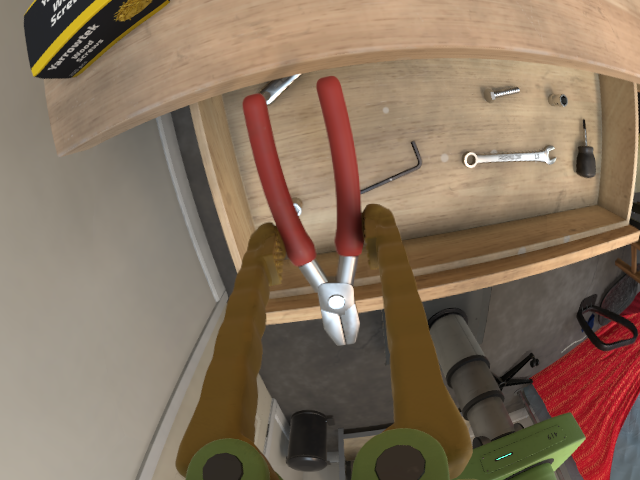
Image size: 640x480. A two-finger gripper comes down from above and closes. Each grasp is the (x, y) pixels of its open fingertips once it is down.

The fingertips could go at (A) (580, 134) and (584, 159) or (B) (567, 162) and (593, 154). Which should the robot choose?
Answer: B

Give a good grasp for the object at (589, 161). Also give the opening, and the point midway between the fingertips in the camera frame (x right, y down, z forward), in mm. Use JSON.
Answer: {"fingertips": [[572, 180], [591, 143]], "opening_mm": 76, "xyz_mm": [422, -126, 316]}

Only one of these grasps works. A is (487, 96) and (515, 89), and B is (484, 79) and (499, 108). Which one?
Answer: B

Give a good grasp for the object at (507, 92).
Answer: [[498, 81], [505, 104]]

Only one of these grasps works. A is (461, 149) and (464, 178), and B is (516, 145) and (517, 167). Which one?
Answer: B

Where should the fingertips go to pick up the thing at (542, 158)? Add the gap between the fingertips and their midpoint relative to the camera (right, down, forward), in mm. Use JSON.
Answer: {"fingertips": [[511, 143], [513, 170]], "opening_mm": 39, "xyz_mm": [270, -116, 330]}

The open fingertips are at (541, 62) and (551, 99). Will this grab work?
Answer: No

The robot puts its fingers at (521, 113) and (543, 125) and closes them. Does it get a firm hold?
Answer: No

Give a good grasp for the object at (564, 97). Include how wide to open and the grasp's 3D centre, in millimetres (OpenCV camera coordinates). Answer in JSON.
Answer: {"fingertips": [[552, 86], [555, 113]], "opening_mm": 39, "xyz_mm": [338, -202, 286]}

